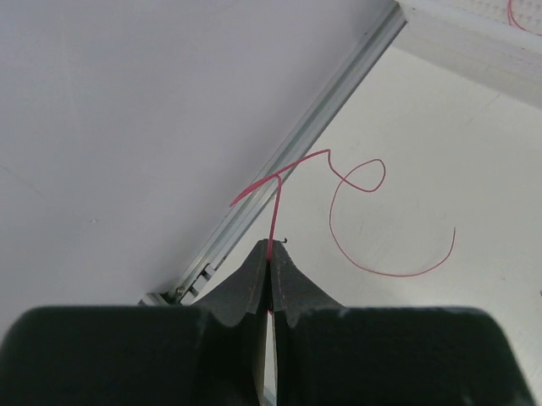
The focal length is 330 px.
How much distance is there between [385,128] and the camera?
41.2 cm

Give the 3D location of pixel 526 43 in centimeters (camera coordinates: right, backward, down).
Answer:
(22.8, -27.9, -14.5)

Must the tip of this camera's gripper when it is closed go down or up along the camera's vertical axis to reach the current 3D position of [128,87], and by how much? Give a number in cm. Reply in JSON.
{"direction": "up", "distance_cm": 11.8}

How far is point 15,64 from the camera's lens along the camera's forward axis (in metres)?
0.21

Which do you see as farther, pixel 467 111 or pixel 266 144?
pixel 266 144

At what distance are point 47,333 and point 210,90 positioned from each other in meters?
0.34

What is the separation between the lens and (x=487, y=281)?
1.112 feet

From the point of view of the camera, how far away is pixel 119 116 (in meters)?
0.28

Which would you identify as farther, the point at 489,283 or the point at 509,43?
the point at 489,283

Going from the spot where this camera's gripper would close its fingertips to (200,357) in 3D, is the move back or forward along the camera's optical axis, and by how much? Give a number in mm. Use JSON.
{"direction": "back", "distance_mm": 118}

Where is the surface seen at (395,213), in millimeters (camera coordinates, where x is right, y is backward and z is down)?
(155, -386, 3)

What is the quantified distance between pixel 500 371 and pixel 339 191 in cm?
39.8

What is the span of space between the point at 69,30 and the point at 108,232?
0.20 meters

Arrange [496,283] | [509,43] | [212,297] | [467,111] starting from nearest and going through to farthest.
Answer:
[212,297] → [509,43] → [496,283] → [467,111]

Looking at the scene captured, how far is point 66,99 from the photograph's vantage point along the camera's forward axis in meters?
0.24

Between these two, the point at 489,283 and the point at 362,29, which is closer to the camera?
the point at 489,283

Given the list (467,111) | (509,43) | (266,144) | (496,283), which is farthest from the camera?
(266,144)

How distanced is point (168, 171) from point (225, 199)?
0.412 feet

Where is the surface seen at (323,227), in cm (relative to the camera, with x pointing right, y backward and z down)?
(7.4, -41.4, 2.1)

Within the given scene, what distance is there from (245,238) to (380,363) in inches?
17.11

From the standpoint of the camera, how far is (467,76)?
0.39 metres

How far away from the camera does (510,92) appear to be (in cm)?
36.5

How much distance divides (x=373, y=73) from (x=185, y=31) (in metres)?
0.27

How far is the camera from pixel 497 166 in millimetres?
358

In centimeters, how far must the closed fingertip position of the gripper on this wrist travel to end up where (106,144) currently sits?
20.6

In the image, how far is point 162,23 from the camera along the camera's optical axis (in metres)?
0.26

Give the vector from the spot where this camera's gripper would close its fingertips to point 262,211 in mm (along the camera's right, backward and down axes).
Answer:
(-1, -311, -17)
